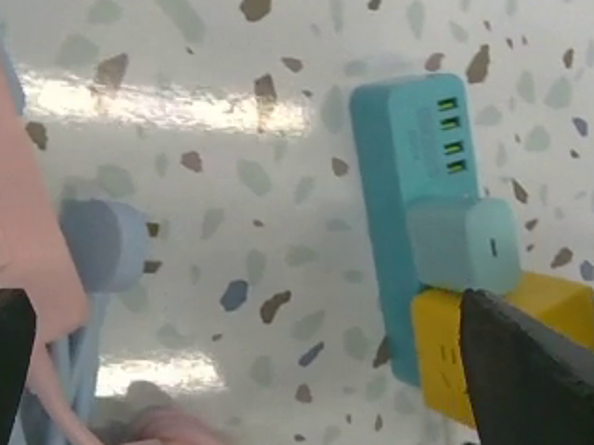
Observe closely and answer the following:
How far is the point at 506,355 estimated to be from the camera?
12.1cm

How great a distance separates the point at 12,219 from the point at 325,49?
17.9 centimetres

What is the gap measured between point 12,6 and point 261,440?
22.4cm

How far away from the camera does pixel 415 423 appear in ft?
1.33

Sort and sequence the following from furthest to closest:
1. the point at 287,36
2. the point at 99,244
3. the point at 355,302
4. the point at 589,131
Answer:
the point at 589,131, the point at 355,302, the point at 287,36, the point at 99,244

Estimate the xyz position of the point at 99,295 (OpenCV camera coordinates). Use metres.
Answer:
(-0.079, 0.029, 0.293)

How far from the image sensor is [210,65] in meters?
0.33

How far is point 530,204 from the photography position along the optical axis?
17.19 inches

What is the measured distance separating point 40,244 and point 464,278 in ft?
0.59

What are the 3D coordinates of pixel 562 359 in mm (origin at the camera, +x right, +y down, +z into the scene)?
(37, 19, 105)

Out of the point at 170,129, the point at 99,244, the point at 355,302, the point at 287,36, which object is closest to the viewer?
the point at 99,244

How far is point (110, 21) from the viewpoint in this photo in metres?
0.30

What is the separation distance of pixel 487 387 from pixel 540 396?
26 mm

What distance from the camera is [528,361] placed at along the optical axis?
11.0 cm

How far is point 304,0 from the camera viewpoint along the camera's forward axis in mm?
346

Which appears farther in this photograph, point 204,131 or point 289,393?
point 289,393

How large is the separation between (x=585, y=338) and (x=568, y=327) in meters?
0.01

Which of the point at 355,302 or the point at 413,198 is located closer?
the point at 413,198

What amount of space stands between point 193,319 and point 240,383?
41 millimetres

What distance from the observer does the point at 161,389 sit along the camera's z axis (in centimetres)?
32.9

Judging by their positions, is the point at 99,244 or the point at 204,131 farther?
the point at 204,131

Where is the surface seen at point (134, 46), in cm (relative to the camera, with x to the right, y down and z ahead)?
(-6.9, -7.5, 30.7)

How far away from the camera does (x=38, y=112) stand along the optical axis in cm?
29.0
